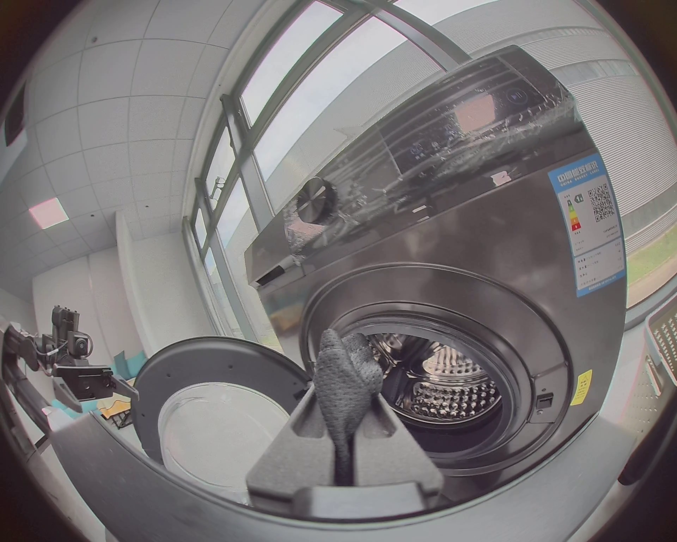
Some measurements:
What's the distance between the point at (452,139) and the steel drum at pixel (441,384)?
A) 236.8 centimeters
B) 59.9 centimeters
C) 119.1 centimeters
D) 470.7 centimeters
B

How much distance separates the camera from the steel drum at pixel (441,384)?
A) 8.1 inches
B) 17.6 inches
B

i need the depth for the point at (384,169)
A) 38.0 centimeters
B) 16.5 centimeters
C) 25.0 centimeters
B

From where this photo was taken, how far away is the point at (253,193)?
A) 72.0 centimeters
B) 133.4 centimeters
B

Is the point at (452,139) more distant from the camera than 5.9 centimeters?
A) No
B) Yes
B

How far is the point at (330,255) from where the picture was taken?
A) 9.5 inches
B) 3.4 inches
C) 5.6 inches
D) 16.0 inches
A

